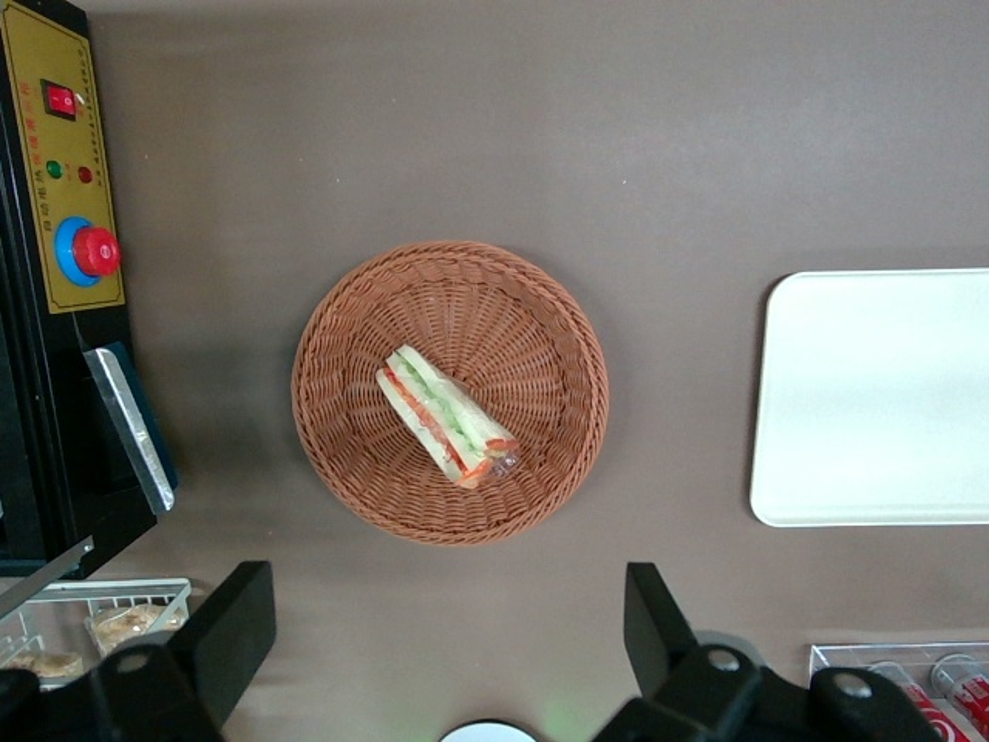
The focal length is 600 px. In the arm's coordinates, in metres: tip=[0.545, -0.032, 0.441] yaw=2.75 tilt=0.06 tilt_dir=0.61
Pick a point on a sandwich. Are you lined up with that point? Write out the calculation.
Sandwich: at (450, 419)
Where the gripper would land: (498, 336)
Gap right in the image ≈ -0.040 m
Gap up in the image ≈ -0.059 m
Image right, in the arm's axes = (cos(yaw), sin(yaw)) = (cos(2.75), sin(2.75)) = (-0.924, 0.382)
Image up, in the arm's axes = (-sin(yaw), cos(yaw)) = (-0.382, -0.924)
Move = gap right * image right + gap up * image up = -0.040 * (-0.924, 0.382) + (-0.059) * (-0.382, -0.924) = (0.059, 0.039) m
Goal = tip + move = (0.545, -0.032) + (0.059, 0.039) = (0.604, 0.007) m
Distance to move = sqrt(0.059^2 + 0.039^2) = 0.071 m
Lined up (within 0.02 m)? 0.071 >= 0.02, so no
